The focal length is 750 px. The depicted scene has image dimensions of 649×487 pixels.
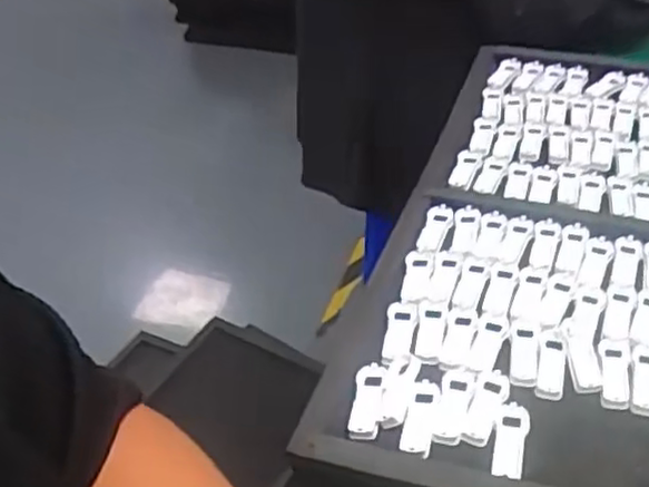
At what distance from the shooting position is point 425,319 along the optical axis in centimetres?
55.8

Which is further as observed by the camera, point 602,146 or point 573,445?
point 602,146

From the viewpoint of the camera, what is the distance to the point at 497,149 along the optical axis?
27.76 inches

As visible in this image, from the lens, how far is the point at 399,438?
1.591 ft

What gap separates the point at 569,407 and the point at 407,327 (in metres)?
0.13

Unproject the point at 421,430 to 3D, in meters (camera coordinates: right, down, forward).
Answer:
(0.064, 0.122, 0.481)

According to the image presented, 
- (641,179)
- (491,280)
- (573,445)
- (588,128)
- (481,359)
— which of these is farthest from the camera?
(588,128)

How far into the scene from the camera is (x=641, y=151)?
67.6 cm

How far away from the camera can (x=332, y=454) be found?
474 millimetres

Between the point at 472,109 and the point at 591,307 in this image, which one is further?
the point at 472,109

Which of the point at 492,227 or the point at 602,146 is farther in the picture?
the point at 602,146

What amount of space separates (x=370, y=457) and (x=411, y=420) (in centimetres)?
3.9

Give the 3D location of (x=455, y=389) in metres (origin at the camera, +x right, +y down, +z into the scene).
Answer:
(0.091, 0.100, 0.507)

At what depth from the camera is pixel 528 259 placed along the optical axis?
58.3cm

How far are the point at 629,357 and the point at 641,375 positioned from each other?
0.02 metres

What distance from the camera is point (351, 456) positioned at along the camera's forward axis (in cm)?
47.1

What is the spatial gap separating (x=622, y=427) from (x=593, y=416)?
0.02 metres

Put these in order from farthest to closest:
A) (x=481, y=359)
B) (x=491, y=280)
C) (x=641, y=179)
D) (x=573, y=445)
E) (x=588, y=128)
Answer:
1. (x=588, y=128)
2. (x=641, y=179)
3. (x=491, y=280)
4. (x=481, y=359)
5. (x=573, y=445)

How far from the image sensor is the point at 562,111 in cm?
74.2

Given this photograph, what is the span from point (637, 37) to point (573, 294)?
1.429 ft

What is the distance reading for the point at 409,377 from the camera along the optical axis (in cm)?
51.8

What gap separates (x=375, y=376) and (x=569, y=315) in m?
0.15

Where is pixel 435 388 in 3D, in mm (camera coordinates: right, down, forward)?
(77, 100, 508)
